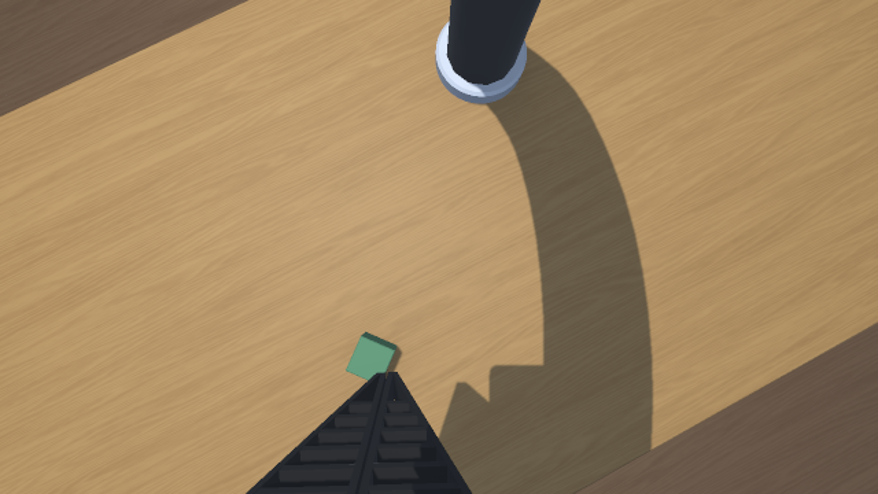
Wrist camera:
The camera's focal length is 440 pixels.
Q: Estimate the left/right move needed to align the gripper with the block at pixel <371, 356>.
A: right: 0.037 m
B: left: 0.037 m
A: B
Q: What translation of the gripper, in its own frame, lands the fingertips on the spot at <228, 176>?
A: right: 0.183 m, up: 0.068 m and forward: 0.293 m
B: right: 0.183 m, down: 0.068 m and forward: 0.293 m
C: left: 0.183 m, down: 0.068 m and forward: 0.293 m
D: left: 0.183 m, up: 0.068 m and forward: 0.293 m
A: D
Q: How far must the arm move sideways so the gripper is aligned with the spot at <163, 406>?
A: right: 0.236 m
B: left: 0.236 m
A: B
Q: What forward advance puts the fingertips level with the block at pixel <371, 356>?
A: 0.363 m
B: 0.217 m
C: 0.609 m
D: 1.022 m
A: B
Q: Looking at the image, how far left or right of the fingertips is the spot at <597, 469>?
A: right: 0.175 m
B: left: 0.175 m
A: A
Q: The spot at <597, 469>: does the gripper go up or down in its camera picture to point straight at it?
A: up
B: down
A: B
